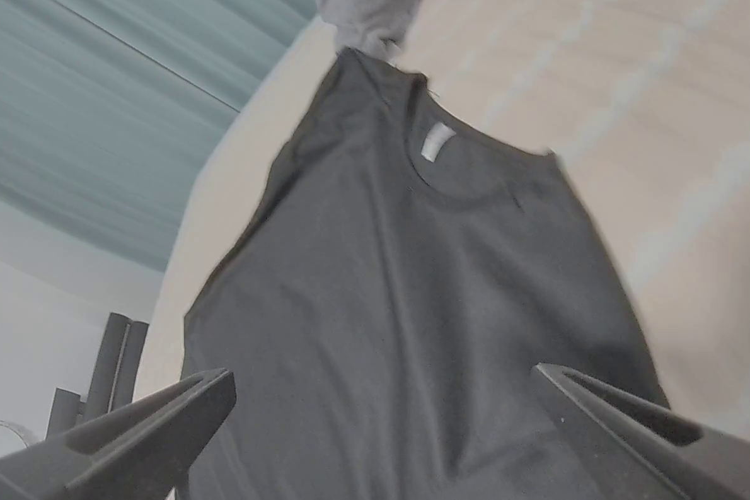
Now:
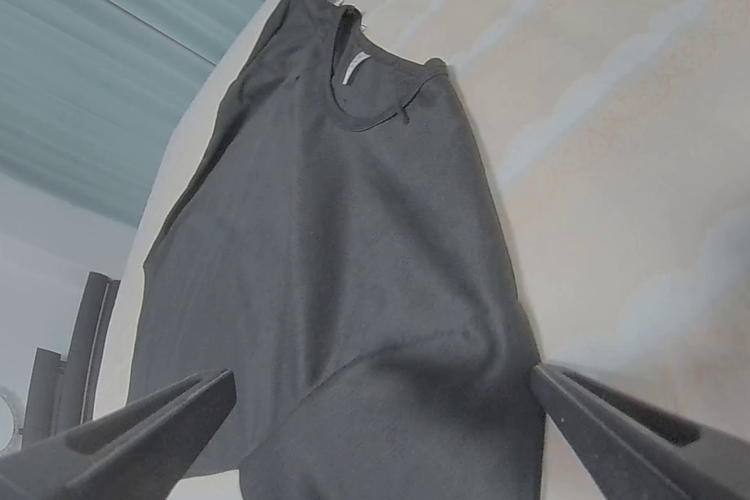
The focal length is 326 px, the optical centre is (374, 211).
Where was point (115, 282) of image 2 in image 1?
[139, 325]
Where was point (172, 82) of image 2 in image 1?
[195, 126]
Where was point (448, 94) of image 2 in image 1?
[565, 188]
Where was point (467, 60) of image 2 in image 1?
[575, 150]
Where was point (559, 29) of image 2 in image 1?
[665, 127]
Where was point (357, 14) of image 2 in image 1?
[424, 80]
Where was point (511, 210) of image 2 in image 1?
[645, 309]
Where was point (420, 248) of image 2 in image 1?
[561, 345]
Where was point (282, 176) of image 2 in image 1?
[367, 251]
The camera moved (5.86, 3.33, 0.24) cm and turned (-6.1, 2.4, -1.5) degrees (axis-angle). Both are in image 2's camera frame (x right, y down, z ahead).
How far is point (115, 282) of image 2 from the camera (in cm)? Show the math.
Match in image 1: (139, 325)
Lens distortion: too large to triangulate
Depth ≈ 193.1 cm
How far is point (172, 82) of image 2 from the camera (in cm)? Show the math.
Match in image 1: (195, 126)
Lens distortion: too large to triangulate
Depth ≈ 153.6 cm
